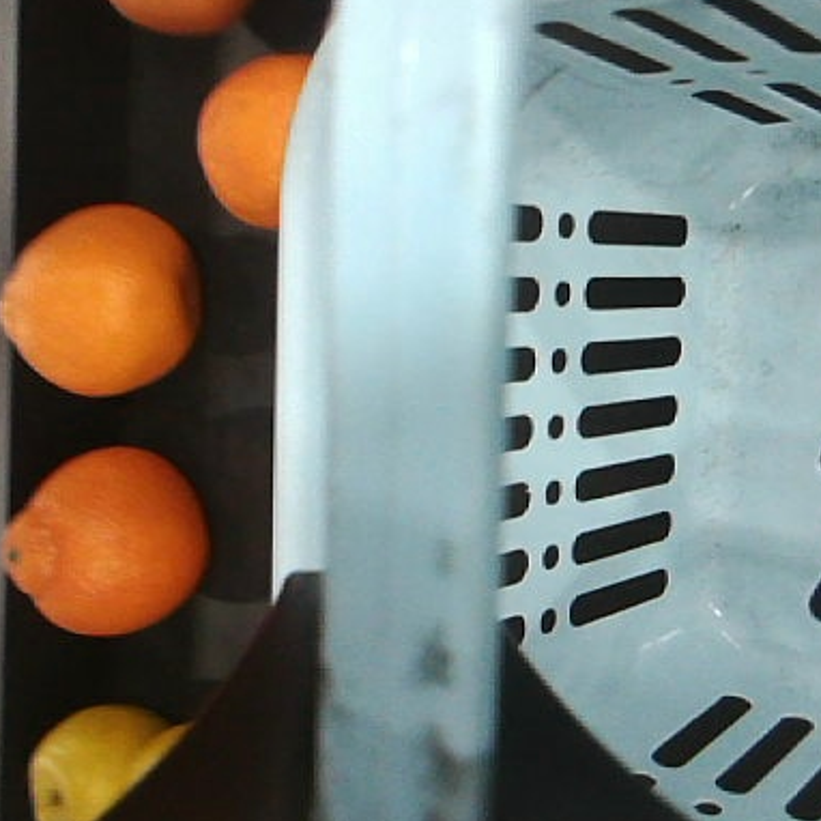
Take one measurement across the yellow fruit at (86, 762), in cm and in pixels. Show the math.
Real span ~ 7.5 cm
Endpoints: (35, 814), (141, 708)
Span in pixels = sqrt((141 - 35)**2 + (814 - 708)**2) = 150 px
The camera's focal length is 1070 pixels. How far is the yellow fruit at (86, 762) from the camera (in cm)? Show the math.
Depth = focal length * real span / span in pixels = 1070 * 7.5 / 150 = 53.5 cm
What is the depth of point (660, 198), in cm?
27.9
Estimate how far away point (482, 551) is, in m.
0.07
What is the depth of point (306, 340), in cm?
18.3
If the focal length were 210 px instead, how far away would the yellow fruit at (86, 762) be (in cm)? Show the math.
Depth = focal length * real span / span in pixels = 210 * 7.5 / 150 = 10.5 cm
